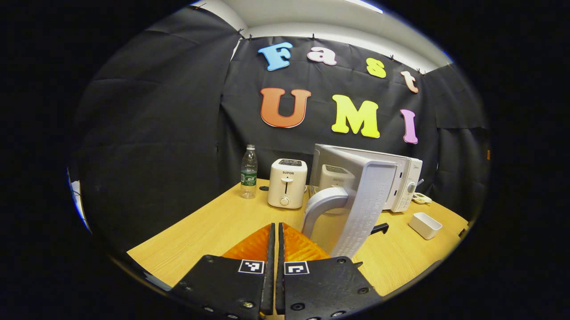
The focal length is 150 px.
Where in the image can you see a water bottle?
[249, 172]

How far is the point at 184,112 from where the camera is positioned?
0.539 meters

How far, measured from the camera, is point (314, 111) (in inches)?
31.47

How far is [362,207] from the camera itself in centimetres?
12.0

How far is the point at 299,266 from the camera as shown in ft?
0.206

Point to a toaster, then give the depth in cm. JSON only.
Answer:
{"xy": [287, 183], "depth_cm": 42.4}

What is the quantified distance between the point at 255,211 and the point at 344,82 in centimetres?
100.2

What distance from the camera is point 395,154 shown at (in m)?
0.745

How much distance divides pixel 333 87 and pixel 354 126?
0.326 metres

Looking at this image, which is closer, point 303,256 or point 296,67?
point 303,256

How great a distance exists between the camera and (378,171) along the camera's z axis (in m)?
0.114

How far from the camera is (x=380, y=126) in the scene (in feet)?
2.501

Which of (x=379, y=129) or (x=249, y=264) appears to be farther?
(x=379, y=129)

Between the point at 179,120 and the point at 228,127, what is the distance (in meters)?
0.311

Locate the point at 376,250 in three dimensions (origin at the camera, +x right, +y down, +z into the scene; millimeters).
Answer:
(219, 236, 216)

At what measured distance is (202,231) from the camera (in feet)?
0.839

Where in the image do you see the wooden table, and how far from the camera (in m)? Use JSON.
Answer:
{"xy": [214, 222], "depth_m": 0.305}

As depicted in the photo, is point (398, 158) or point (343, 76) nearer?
point (398, 158)

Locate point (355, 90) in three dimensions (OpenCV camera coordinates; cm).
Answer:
(48.7, -54.8, 76.2)

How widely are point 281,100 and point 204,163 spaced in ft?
2.025
